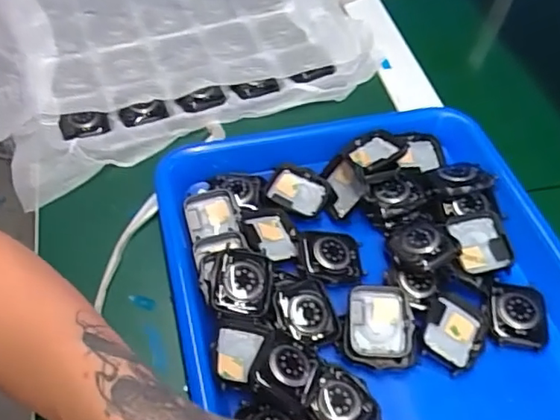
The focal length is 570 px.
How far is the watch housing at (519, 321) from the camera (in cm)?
35.8
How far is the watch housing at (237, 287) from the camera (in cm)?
35.4
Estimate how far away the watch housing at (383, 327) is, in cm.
34.7
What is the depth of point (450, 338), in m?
0.343
